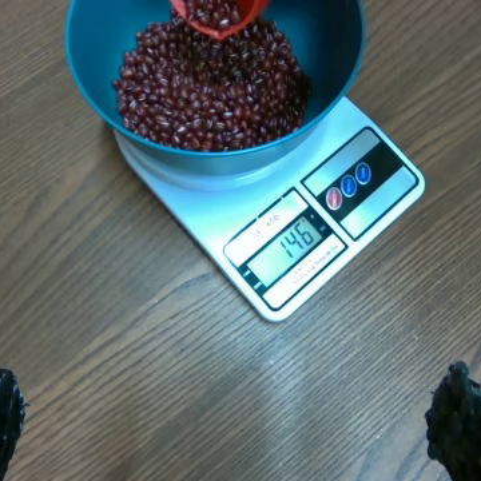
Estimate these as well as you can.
Q: At what distance from the camera does the white scale at [283, 219] appear? Round it.
A: 29 centimeters
Q: alignment move for the bowl at [322, 27]? Round it.
A: Right by 6 centimeters / up by 7 centimeters
Q: What forward advance puts the fingertips level with the bowl at [322, 27]? Round it.
A: 24 centimeters
Q: Is the white scale at [283, 219] leftward or rightward of the gripper?
A: Right
